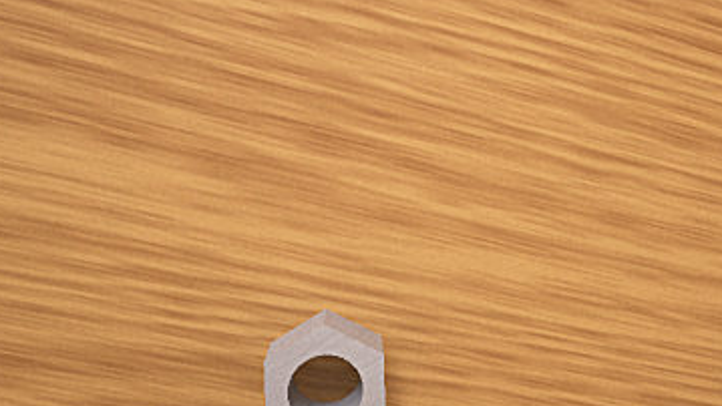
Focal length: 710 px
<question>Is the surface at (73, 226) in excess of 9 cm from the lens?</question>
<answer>yes</answer>
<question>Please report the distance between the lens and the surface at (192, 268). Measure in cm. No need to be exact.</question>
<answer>about 21 cm</answer>
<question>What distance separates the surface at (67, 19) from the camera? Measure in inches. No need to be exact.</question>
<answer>about 8 in</answer>
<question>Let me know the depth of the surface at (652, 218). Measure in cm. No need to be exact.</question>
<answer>about 21 cm</answer>
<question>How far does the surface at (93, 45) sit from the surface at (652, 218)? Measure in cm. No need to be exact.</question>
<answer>about 17 cm</answer>
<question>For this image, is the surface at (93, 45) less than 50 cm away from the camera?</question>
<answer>yes</answer>
